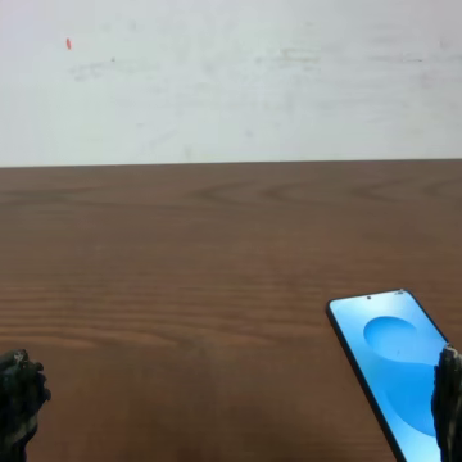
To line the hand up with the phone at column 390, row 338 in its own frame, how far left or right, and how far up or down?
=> right 0.111m; down 0.136m
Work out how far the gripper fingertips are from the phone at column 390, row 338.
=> 0.247m
